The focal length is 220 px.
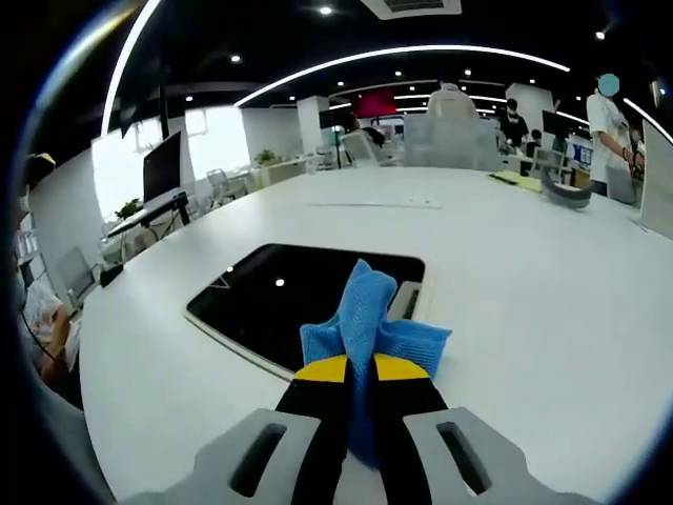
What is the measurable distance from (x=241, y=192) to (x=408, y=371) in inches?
184.76

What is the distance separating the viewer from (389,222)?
33.9 cm

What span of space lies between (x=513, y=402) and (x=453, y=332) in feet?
0.230

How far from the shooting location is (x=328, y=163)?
14.013 feet

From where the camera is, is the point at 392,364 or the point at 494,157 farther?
the point at 494,157

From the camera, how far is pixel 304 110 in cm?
510.2

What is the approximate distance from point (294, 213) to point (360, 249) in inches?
9.70

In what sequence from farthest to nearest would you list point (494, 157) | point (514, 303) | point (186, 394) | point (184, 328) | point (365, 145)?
point (365, 145) > point (494, 157) > point (184, 328) > point (514, 303) > point (186, 394)

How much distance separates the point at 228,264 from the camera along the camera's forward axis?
0.283 m

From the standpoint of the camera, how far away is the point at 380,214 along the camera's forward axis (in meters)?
0.382

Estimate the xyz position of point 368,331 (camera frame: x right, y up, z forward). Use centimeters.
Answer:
(0.9, -3.9, 11.4)

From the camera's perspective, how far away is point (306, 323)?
16.5 cm

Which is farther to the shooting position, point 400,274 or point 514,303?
point 400,274

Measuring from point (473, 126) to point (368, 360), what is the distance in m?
1.120

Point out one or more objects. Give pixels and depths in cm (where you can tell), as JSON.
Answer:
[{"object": "blue cleaning cloth", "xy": [370, 324], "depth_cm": 11.8}, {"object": "dark rectangular mirror", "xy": [286, 297]}]

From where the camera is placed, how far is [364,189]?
0.567 metres

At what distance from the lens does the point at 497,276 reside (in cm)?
18.7

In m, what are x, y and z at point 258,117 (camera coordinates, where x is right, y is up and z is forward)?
(-2.471, 3.761, 4.652)
